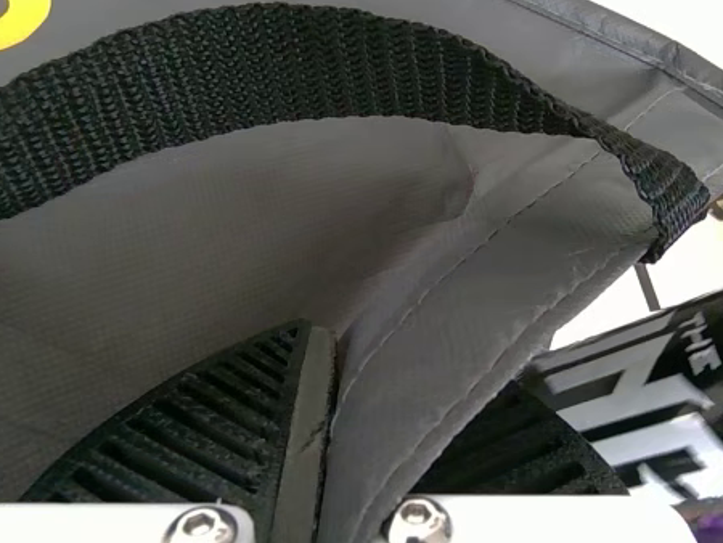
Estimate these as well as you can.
Of the pair the spot at pixel [706, 40] and the spot at pixel [664, 275], the one farther out is the spot at pixel [706, 40].
The spot at pixel [672, 8] sits 65.4 cm from the camera.
The camera is separated from the spot at pixel [690, 15] by 66.9 cm.
